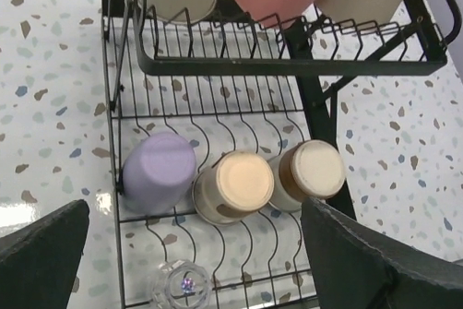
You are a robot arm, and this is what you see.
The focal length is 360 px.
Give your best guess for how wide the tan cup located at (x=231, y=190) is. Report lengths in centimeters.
6.2 centimeters
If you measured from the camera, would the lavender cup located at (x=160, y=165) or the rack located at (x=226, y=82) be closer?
the lavender cup
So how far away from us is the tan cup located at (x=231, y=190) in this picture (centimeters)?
36.0 centimeters
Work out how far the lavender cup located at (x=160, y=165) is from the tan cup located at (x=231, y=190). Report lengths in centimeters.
7.8 centimeters
